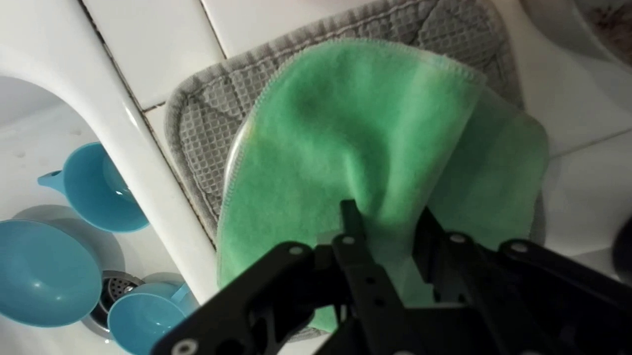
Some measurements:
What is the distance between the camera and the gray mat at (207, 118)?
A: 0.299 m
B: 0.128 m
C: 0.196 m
C
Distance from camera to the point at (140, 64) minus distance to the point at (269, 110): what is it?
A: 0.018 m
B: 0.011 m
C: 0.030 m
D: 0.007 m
C
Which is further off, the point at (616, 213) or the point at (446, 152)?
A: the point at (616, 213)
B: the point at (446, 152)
A
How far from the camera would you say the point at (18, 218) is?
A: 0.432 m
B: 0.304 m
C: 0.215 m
A
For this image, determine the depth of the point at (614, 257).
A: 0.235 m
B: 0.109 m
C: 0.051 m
A
